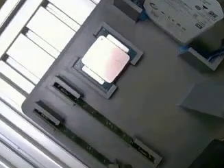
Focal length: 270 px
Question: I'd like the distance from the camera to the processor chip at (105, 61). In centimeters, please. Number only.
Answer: 29.5

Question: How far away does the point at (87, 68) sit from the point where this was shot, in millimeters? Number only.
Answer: 295

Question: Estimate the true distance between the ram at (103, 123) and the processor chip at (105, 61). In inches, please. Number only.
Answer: 2.7

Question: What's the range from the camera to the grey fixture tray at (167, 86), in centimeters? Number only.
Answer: 30.9

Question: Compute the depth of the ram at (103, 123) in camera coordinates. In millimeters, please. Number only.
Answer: 307

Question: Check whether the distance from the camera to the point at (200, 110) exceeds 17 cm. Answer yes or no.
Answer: yes

